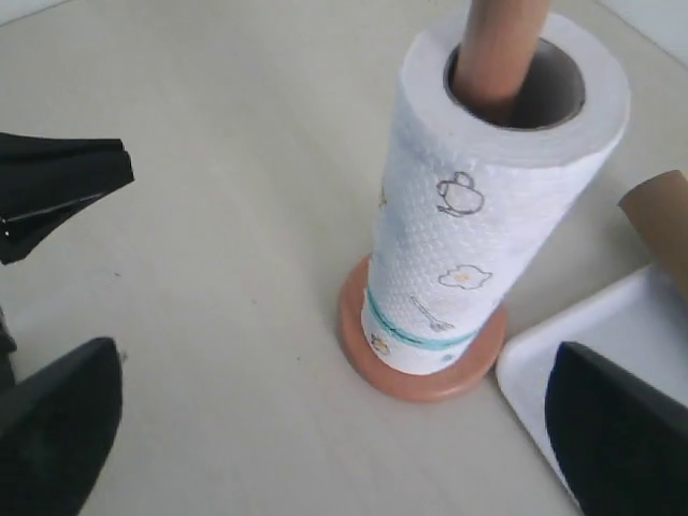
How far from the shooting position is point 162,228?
471mm

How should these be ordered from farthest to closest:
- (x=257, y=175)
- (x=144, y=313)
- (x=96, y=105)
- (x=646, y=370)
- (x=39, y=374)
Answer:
(x=96, y=105) → (x=257, y=175) → (x=144, y=313) → (x=646, y=370) → (x=39, y=374)

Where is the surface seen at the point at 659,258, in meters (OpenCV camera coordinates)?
(0.244, 0.017, 0.413)

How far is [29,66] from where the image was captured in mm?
584

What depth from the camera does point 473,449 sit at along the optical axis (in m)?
0.371

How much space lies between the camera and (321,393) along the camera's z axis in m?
0.393

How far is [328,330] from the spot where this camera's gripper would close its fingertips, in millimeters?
301

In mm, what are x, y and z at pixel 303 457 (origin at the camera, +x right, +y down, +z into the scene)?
(-27, 154, 372)

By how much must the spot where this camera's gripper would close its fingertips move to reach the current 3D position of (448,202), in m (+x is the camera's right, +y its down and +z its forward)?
(0.039, -0.044, 0.071)

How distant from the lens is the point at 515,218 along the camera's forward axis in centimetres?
18.8

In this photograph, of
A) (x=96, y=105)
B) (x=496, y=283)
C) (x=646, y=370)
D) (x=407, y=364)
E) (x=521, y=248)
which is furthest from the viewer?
(x=96, y=105)

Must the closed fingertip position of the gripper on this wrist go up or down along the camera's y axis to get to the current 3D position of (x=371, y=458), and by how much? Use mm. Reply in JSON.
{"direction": "down", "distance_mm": 123}

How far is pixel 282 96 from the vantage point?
1.803 ft

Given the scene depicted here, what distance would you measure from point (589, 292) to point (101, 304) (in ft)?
1.295

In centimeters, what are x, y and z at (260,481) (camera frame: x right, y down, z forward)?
(-5.6, 16.7, 36.5)

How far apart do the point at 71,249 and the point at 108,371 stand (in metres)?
0.397

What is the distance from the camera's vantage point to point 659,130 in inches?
20.20

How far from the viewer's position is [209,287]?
0.440 m

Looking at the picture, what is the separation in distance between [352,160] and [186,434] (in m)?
0.275

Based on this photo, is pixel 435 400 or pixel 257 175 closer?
pixel 435 400

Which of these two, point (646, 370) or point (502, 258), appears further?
point (646, 370)

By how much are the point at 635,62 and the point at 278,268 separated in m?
0.432

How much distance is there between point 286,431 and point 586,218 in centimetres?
30.8

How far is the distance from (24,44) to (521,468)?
65.4cm

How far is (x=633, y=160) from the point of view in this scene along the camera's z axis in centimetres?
49.5

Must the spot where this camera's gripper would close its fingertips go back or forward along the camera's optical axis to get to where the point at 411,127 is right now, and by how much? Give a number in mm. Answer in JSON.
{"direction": "forward", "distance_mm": 62}

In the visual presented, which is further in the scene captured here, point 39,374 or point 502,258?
point 502,258
